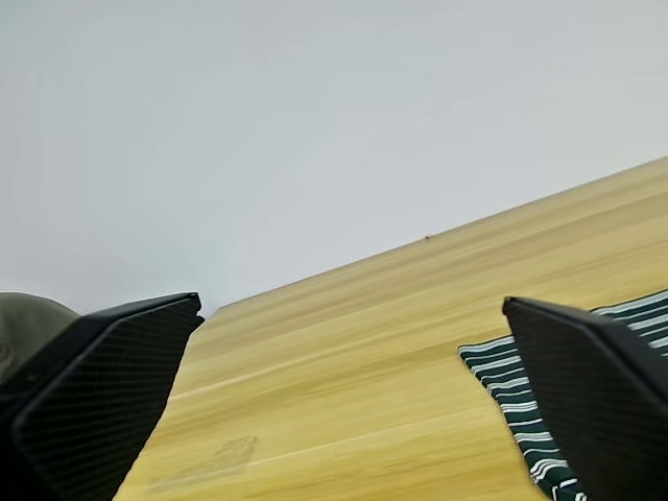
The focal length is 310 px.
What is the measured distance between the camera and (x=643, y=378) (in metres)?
0.048

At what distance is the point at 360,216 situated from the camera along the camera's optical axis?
80.6 centimetres

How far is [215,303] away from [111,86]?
58.0 cm

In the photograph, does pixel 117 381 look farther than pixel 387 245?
No

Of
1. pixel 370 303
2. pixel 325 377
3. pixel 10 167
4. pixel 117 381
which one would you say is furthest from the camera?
pixel 10 167

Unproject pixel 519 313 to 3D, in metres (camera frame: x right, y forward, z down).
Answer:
(0.046, 0.081, 0.011)

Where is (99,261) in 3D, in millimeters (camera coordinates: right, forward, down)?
(-670, 884, -30)

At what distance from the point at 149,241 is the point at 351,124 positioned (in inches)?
24.14

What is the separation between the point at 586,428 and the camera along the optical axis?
6.0 cm

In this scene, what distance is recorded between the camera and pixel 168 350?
3.18 inches

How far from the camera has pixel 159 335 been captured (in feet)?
0.249

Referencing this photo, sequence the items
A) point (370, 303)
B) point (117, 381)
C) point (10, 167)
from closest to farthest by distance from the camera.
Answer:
point (117, 381) → point (370, 303) → point (10, 167)

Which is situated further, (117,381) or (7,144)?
(7,144)

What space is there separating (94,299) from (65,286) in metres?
0.086

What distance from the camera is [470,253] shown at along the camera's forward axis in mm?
649

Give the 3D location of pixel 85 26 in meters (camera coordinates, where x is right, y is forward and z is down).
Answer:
(-0.563, 0.685, -0.544)

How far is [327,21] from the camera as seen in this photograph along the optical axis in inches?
25.86

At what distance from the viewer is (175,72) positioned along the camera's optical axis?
0.710 metres

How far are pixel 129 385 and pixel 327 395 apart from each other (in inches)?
14.06

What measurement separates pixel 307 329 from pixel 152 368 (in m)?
0.525

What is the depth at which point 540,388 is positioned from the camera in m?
0.074

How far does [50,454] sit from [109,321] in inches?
0.92
